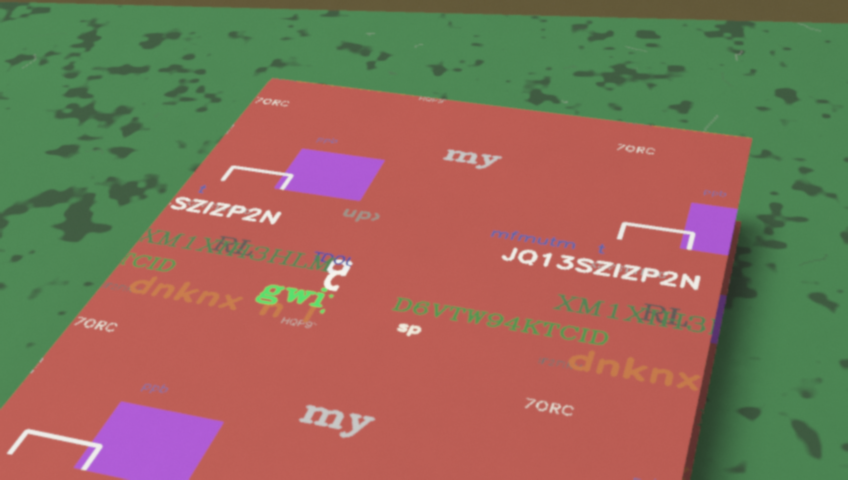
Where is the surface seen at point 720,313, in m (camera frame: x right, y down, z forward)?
(0.064, 0.016, 0.290)

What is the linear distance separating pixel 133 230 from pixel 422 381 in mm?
113

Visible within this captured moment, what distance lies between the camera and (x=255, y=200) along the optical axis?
11.40 inches

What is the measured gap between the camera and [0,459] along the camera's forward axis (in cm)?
22.7

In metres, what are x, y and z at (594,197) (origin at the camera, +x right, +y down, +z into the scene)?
(0.036, -0.009, 0.287)

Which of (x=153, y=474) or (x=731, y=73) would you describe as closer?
(x=153, y=474)

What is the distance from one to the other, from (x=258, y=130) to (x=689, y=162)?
0.326 ft

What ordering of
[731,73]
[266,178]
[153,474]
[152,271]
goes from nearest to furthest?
[153,474] → [152,271] → [266,178] → [731,73]

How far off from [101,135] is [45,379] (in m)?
0.131

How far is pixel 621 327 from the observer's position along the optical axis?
251 mm

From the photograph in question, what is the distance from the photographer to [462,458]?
22.4 centimetres

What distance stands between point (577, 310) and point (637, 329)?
12mm

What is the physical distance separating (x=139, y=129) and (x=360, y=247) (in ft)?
0.375

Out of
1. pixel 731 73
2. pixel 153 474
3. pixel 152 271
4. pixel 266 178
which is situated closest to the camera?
pixel 153 474

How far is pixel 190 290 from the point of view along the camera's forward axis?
264 mm

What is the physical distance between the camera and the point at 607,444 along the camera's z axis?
0.740ft

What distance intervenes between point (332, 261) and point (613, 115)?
4.77 inches

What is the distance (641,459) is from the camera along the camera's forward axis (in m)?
0.222

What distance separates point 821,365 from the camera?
0.277 metres

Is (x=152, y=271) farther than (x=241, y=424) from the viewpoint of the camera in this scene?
Yes

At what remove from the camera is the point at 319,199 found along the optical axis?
28.9 centimetres

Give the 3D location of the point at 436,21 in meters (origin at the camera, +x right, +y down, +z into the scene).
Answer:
(0.004, -0.067, 0.412)

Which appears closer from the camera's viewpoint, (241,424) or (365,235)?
(241,424)
